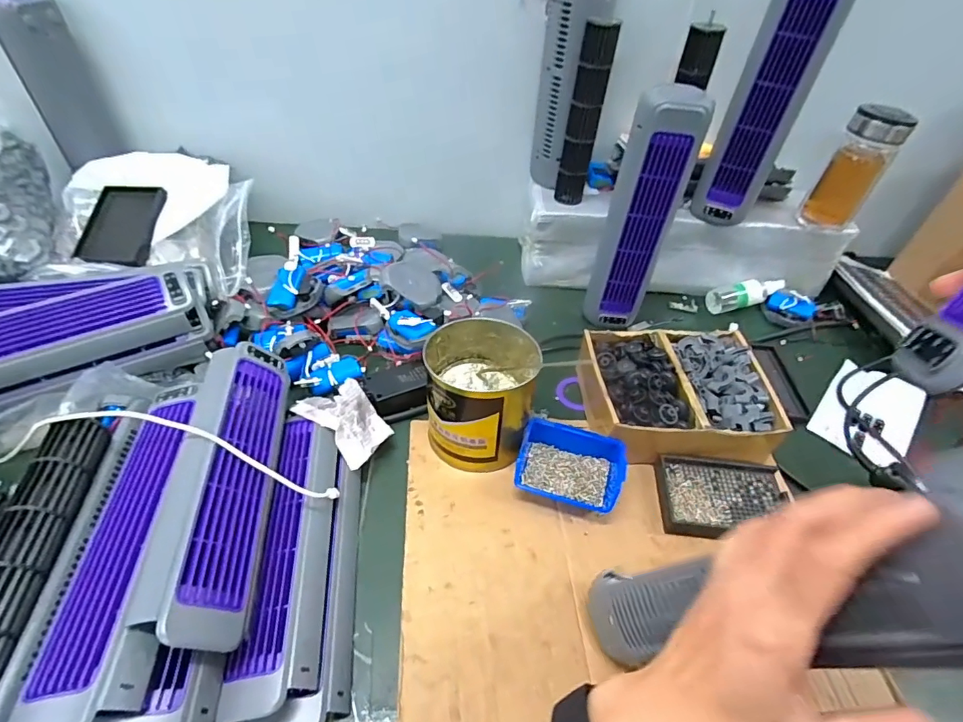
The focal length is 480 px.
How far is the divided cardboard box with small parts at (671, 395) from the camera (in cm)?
59.5
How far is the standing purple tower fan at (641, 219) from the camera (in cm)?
63.6
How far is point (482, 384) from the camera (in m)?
0.48
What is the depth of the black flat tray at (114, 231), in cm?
66.4
